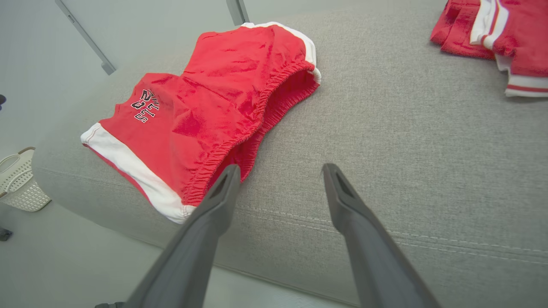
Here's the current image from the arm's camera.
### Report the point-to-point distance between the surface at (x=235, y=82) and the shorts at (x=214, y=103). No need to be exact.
Roughly 4 cm

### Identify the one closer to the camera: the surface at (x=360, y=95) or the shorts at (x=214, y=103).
The surface at (x=360, y=95)

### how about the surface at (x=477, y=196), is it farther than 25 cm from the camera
Nope

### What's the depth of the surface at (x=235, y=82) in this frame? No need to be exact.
Roughly 27 cm

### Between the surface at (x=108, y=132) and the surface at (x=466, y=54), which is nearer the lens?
The surface at (x=466, y=54)

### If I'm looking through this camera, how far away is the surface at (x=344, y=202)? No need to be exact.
Roughly 8 cm

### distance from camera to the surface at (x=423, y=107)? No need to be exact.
Roughly 19 cm

